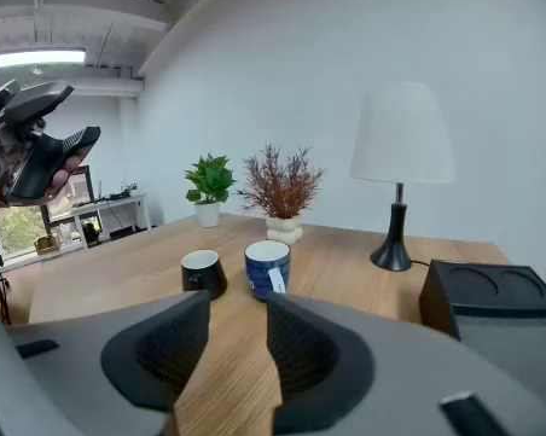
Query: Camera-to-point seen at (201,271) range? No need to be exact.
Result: I'd say 294 mm.
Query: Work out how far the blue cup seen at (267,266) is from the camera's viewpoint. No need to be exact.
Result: Somewhere near 276 mm.
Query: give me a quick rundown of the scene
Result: A wooden table holds two cups, a leafy green plant, a reddish-brown dried plant and a table lamp, with a dark tray-like object at the right. Black gripper fingers reach in from the bottom, and another gripper-like device is held by a hand at the left. Behind are a white wall, a window and a white desk.
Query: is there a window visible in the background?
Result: Yes, at the left.
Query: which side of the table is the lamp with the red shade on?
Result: The shade is white, not red; it's on the right.
